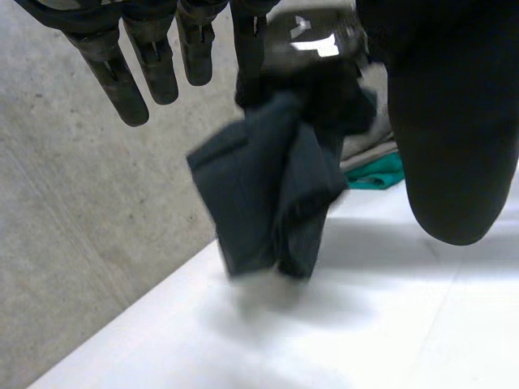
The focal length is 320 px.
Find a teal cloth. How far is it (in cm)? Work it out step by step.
Position in the image: (383, 173)
Opposite edges: (370, 163), (381, 189)
Size in the image = sqrt((381 - 370)**2 + (189 - 163)**2) = 28 px
Real size ~ 5.4 cm
Depth = focal length * real size / size in the image = 320 * 5.4 / 28 = 61.7 cm
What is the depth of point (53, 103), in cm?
58.0
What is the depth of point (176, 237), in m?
0.712
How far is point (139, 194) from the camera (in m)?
0.668
